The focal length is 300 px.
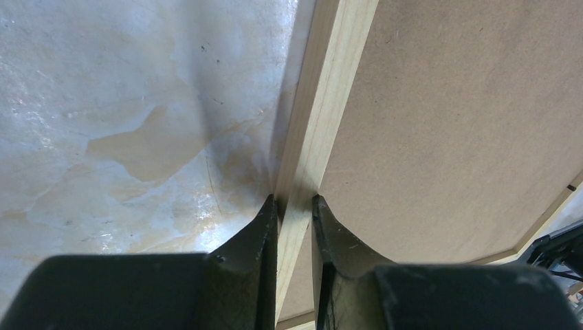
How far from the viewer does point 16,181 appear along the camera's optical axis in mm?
99

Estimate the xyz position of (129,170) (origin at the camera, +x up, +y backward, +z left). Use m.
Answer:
(-0.002, -0.113, 0.064)

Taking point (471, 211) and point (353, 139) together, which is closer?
point (353, 139)

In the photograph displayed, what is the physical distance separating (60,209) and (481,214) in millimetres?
290

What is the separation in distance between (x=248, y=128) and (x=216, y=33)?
1.53 inches

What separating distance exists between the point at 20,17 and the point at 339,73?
0.312ft

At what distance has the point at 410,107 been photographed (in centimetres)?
14.5

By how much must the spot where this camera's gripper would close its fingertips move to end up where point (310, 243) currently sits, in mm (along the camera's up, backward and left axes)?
(-28, -31, -8)

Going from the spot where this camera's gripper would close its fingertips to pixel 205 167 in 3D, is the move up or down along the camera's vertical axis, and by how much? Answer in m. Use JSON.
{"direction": "up", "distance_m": 0.018}

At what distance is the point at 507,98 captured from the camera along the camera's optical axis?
17.3cm

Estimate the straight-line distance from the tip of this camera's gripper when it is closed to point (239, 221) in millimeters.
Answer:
31

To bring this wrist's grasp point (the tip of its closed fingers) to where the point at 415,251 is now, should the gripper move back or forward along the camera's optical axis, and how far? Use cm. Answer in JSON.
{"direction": "forward", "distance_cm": 9.4}

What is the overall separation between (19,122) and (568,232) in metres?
0.595

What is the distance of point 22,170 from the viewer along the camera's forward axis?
0.098 meters

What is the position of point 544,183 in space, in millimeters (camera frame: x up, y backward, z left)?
(-18, -273, -231)

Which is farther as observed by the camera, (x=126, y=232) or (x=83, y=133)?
(x=126, y=232)

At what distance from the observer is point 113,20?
3.35 inches

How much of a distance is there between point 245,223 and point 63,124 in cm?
8.9

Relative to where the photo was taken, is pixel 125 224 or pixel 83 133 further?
pixel 125 224

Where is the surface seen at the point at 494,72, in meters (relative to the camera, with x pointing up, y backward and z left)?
(0.049, -0.155, -0.105)

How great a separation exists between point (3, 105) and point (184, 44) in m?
0.055

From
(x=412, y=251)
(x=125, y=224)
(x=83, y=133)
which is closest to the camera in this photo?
(x=83, y=133)

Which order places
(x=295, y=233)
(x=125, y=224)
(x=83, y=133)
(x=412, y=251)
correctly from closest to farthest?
1. (x=83, y=133)
2. (x=125, y=224)
3. (x=295, y=233)
4. (x=412, y=251)

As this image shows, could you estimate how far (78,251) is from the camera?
0.409 feet

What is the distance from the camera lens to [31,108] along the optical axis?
89 millimetres

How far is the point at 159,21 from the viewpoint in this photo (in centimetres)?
9.0

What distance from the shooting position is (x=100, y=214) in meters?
0.119
